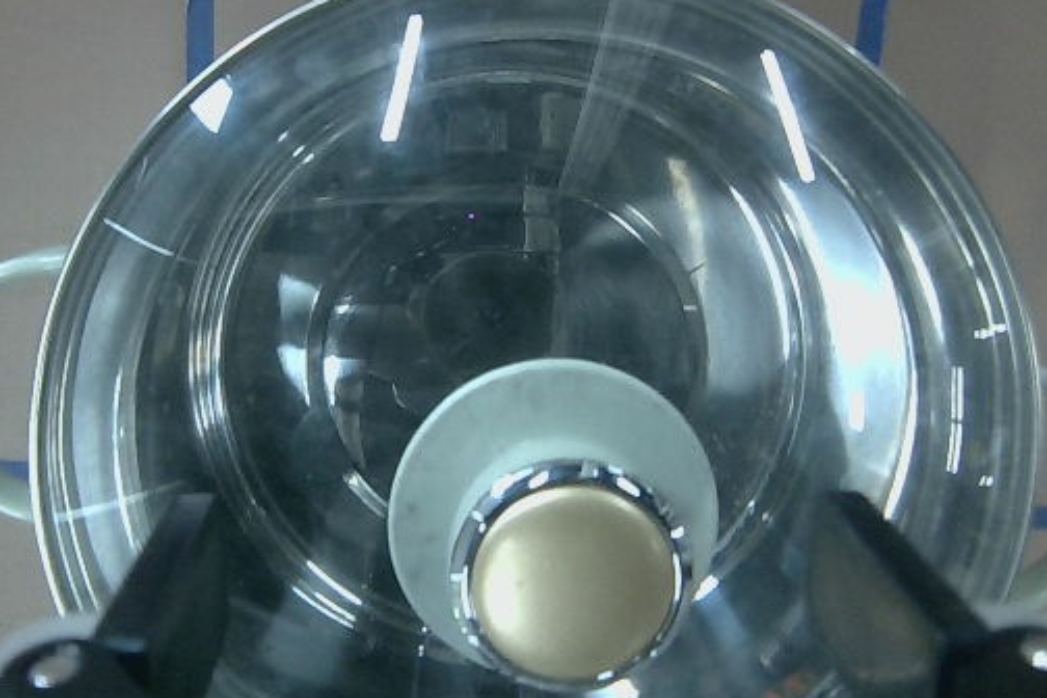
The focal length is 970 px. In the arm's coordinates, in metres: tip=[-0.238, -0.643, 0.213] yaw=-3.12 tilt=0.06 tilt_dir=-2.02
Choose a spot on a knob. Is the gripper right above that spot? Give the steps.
Knob: pixel (570, 570)
Where the gripper would land: (504, 478)
Error right in the image: about 0.012 m
Error up in the image: about -0.015 m
Image right, in the arm's axes = (cos(yaw), sin(yaw)) = (cos(-3.12), sin(-3.12)) = (-1.000, -0.022)
Image up, in the arm's axes = (-sin(yaw), cos(yaw)) = (0.022, -1.000)
Move = error right * image right + error up * image up = 0.012 * (-1.000, -0.022) + (-0.015) * (0.022, -1.000) = (-0.012, 0.015) m
Goal = tip + move = (-0.238, -0.643) + (-0.012, 0.015) = (-0.250, -0.628) m
Length of the move = sqrt((-0.012)^2 + 0.015^2) = 0.019 m
Lined up (within 0.02 m)? 0.019 < 0.02, so yes
